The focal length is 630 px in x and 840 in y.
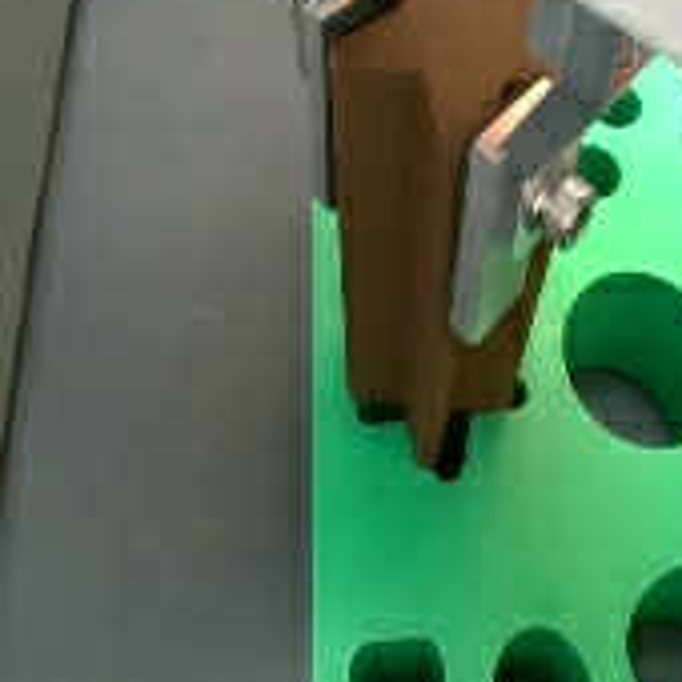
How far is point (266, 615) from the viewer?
0.772 feet

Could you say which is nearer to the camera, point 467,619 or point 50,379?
point 467,619

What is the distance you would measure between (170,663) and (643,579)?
165 millimetres

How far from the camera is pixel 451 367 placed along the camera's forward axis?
0.162 metres

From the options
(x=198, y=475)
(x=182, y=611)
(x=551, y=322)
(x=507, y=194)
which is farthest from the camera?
(x=198, y=475)

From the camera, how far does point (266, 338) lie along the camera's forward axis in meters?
0.287

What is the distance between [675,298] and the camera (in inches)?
8.48

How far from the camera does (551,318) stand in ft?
0.702

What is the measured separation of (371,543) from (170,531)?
103mm

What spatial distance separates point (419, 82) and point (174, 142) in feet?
0.788

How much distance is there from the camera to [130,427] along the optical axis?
275mm

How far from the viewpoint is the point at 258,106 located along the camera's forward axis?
350 mm

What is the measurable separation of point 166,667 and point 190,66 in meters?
0.252

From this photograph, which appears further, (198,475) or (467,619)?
(198,475)

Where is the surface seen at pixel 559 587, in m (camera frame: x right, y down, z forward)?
(0.063, 0.053, 0.175)

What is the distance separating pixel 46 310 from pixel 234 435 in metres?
0.110

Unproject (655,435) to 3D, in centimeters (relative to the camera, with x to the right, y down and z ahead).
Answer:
(12.4, 2.8, 24.0)

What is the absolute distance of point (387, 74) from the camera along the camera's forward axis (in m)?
0.132

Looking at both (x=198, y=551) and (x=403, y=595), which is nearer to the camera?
(x=403, y=595)

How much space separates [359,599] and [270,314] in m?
0.135

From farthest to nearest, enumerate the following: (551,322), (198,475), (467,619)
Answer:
(198,475) → (551,322) → (467,619)

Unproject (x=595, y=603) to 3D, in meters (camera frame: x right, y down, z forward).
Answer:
(0.072, 0.056, 0.173)

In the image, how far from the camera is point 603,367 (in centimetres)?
25.5
